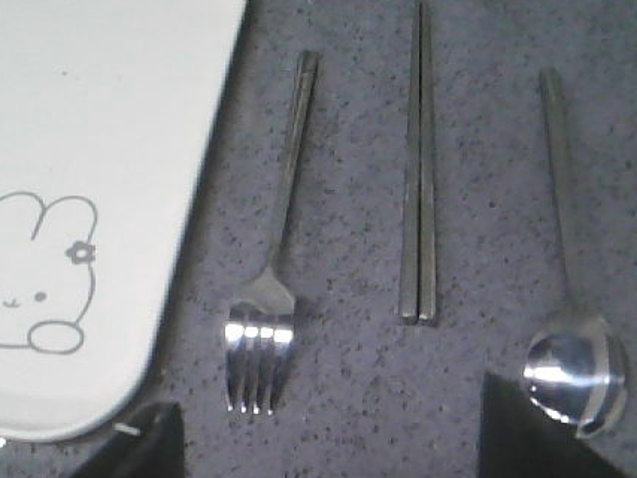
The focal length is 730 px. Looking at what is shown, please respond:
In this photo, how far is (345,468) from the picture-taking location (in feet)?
0.830

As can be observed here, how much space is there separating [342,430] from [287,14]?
22.1cm

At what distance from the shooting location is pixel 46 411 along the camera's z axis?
0.855ft

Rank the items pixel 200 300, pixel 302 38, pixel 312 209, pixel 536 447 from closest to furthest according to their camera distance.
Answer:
pixel 536 447 < pixel 200 300 < pixel 312 209 < pixel 302 38

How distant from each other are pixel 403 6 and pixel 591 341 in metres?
0.201

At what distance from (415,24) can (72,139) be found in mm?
178

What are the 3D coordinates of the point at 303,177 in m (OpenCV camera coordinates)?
(-0.007, -0.027, 0.322)

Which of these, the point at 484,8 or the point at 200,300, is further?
the point at 484,8

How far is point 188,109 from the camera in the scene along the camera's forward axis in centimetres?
34.2

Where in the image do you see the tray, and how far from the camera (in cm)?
(30,75), 35.2 cm

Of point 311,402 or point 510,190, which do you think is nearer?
point 311,402

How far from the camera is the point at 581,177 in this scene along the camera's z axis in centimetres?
32.3

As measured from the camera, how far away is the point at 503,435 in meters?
0.102

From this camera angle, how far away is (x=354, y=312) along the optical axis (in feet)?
0.937

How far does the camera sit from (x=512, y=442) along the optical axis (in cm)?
9.8

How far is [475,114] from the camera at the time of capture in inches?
13.52

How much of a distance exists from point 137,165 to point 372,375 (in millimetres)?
139

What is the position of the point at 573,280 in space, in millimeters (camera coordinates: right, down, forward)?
(102, 16, 293)
